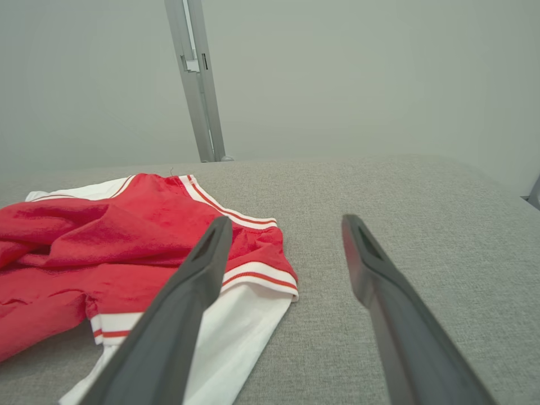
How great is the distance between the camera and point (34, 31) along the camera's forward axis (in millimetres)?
615

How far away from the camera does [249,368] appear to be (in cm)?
17.4

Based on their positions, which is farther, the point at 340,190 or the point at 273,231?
the point at 340,190

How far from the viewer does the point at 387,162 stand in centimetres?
43.6

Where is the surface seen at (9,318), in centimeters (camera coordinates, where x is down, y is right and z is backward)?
(7.5, -16.8, -17.4)

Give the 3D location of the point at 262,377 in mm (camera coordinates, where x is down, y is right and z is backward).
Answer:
(111, -5, -174)

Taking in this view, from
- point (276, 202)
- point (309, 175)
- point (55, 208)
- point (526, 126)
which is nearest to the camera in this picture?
point (55, 208)

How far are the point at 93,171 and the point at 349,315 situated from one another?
45.3 centimetres

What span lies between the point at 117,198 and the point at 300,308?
0.788 feet

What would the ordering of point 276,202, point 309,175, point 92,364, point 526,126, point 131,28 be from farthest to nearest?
point 526,126 → point 131,28 → point 309,175 → point 276,202 → point 92,364

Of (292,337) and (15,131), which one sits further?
(15,131)

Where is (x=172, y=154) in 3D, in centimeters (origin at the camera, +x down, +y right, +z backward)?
(-13.4, -27.2, -78.1)

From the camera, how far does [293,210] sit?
31.8cm

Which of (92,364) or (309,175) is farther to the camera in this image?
(309,175)

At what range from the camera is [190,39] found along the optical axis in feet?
2.068

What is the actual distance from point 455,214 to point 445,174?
11.0cm

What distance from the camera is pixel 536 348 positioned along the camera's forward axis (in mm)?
176

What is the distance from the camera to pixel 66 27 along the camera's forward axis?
61.2 cm

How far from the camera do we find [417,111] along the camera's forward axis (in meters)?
0.705

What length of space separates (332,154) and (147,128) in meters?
0.506

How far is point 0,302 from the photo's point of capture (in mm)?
199

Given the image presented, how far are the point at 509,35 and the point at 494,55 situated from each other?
4.9 cm

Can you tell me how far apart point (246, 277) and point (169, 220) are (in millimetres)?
117
